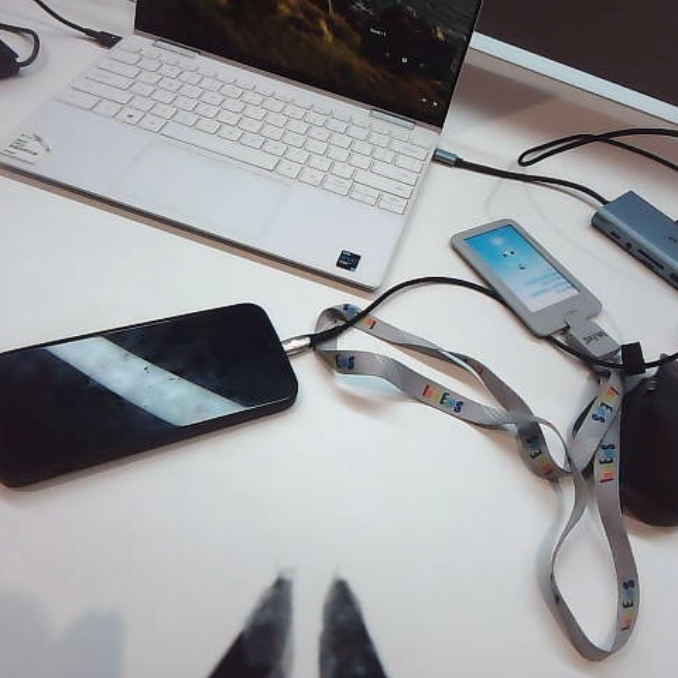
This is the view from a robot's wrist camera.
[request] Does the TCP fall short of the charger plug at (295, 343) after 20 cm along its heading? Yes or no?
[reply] yes
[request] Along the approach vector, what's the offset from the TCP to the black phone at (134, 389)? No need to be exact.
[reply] roughly 23 cm
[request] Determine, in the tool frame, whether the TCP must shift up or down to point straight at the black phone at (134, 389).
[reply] down
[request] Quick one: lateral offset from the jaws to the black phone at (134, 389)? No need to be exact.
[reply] left: 13 cm
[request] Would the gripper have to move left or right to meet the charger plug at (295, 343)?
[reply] left
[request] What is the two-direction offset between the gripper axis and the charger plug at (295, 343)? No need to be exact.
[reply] left: 4 cm; down: 13 cm
